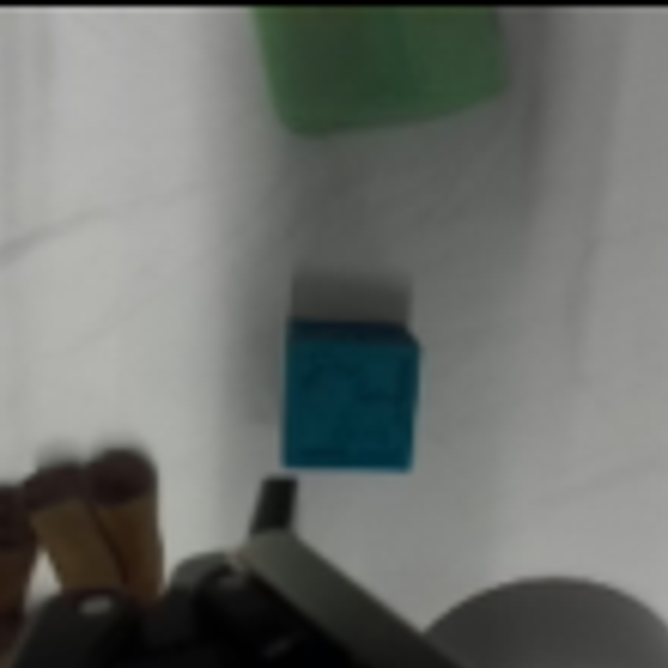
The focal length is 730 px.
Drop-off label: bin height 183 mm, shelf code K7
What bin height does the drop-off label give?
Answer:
183 mm
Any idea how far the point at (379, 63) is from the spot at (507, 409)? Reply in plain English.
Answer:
The actual distance between the point at (379, 63) and the spot at (507, 409) is close to 170 mm.
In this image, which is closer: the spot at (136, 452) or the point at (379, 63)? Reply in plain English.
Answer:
For the spot at (136, 452) versus the point at (379, 63), closer to the camera is the point at (379, 63).
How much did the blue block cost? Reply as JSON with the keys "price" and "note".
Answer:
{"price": null, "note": "The photo can't show what the block cost."}
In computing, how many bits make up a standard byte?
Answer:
Eight bits
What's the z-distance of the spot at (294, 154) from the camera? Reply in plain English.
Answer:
In this image, the depth of the spot at (294, 154) is roughly 340 mm.
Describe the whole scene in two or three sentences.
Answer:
A blue block sits on a creased, whitish surface, with part of a green object visible at the top edge. Along the bottom are dark mechanical parts, some brown finger-like shapes at the left and a rounded grey shape at the right. The picture is rather blurry.
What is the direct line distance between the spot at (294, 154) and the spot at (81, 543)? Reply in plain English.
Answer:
Straight-line distance, the spot at (294, 154) to the spot at (81, 543): 199 mm.
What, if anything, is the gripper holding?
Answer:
Nothing that can be seen
